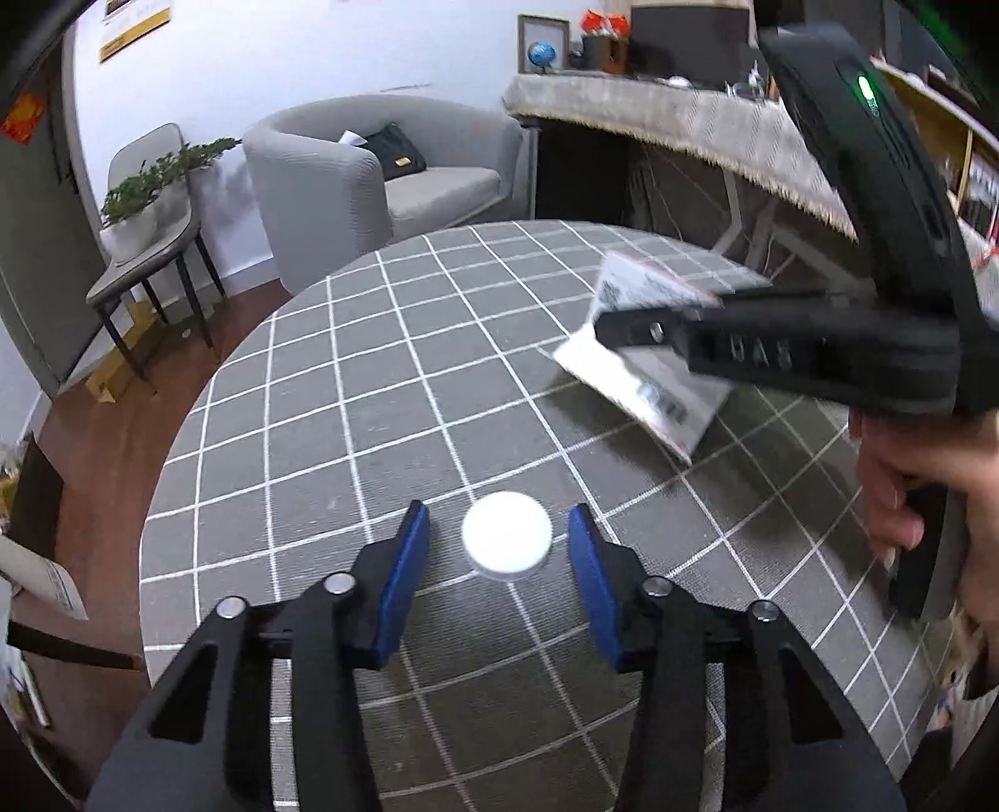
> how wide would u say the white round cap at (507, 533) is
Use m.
Around 0.030 metres across.
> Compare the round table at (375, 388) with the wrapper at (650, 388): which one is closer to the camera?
The wrapper is closer.
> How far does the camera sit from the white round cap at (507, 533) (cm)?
Its depth is about 12.2 centimetres.
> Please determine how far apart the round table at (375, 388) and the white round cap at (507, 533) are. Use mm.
I'd say 99 millimetres.
